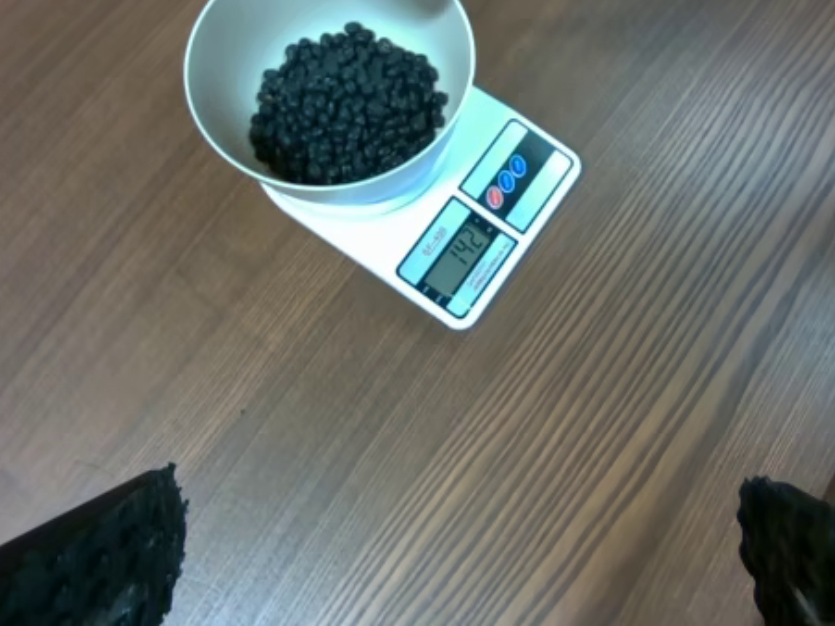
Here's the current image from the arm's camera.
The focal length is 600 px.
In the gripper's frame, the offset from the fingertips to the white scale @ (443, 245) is 2.3 centimetres left, 7.6 centimetres down and 30.5 centimetres forward.
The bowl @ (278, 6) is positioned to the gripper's left.
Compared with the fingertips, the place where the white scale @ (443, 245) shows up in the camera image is higher.
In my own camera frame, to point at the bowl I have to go up.
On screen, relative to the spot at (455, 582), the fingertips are higher.
